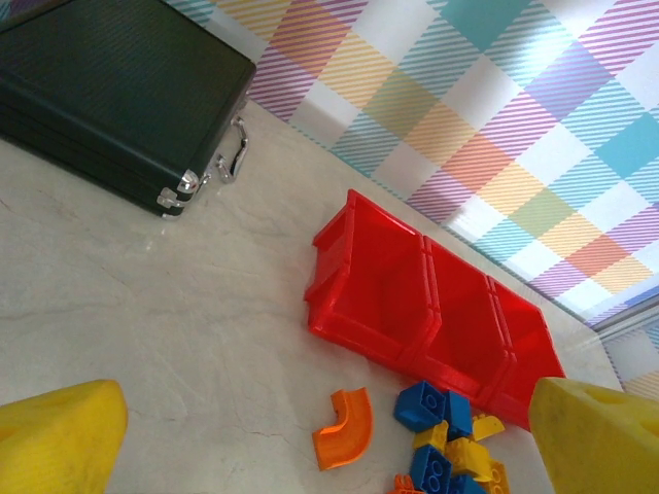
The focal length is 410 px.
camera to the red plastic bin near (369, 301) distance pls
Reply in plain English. 508 mm or so.
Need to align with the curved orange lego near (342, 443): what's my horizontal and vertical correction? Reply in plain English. Shift it 16 mm right and 241 mm down.
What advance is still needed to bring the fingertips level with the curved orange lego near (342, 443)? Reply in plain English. The curved orange lego near (342, 443): 178 mm.
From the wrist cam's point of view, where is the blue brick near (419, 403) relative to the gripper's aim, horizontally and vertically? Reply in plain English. Just 95 mm right and 242 mm down.
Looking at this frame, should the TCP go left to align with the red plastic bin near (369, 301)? No
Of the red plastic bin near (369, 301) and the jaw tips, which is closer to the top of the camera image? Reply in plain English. The red plastic bin near (369, 301) is nearer the top of the camera image than the jaw tips.
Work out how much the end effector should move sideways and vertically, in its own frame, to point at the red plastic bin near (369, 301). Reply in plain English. Move 57 mm right and 210 mm down.
